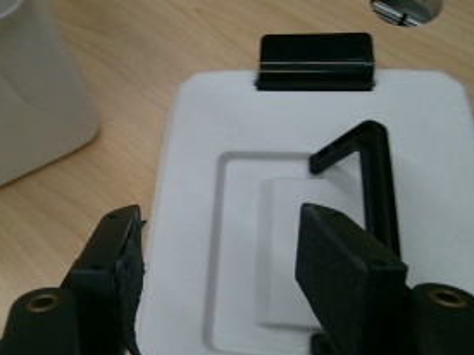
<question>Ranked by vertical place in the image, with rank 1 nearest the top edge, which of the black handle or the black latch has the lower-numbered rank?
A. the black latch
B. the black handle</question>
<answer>A</answer>
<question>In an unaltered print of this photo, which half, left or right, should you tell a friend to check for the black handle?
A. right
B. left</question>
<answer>A</answer>
